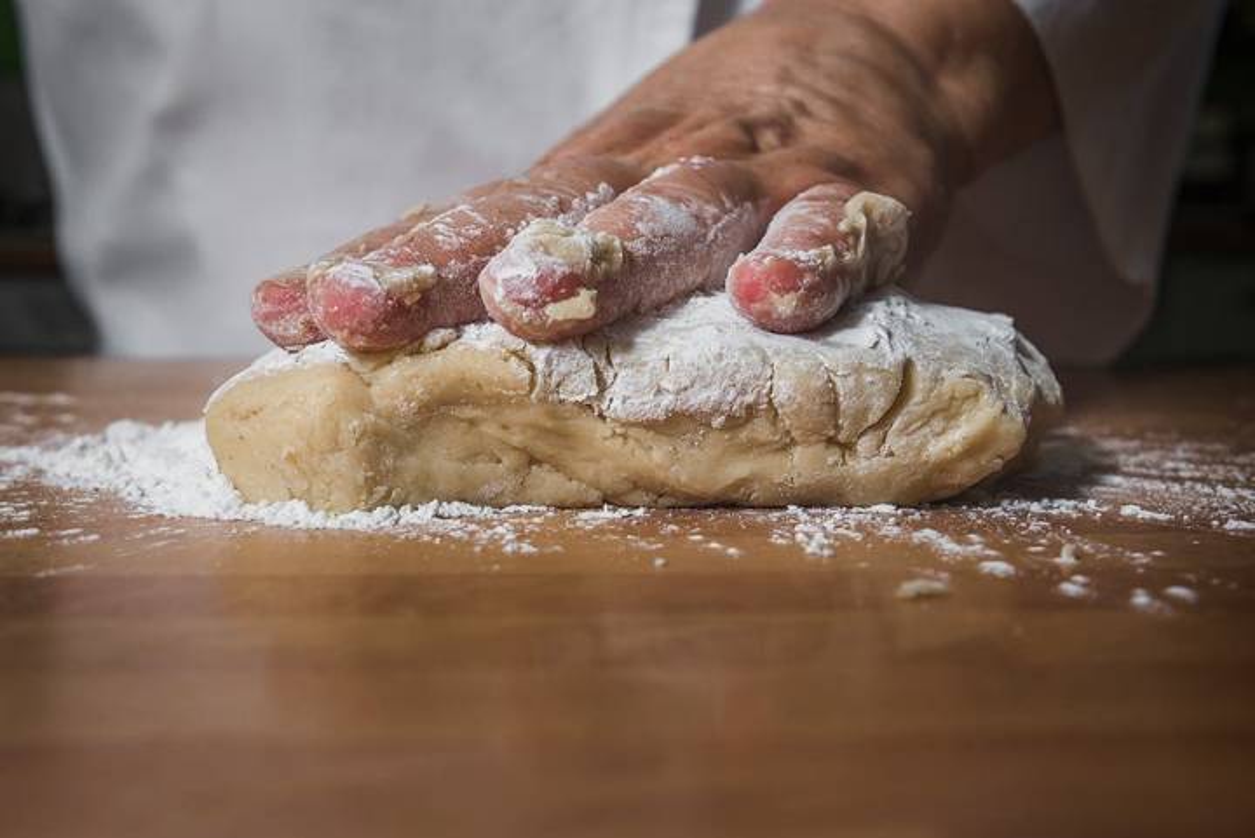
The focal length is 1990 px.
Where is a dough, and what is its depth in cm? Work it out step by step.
Location: (645, 415)
Endpoints: (213, 436), (1057, 394)
Apparent size = √((1057 - 213)² + (436 - 394)²) = 845 px
Physical size ≈ 21.0 cm
Depth = focal length × physical size / apparent size = 1990 × 21.0 / 845 = 49.5 cm
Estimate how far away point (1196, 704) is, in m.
0.365
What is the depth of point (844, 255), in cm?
50.8
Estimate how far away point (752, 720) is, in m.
0.356
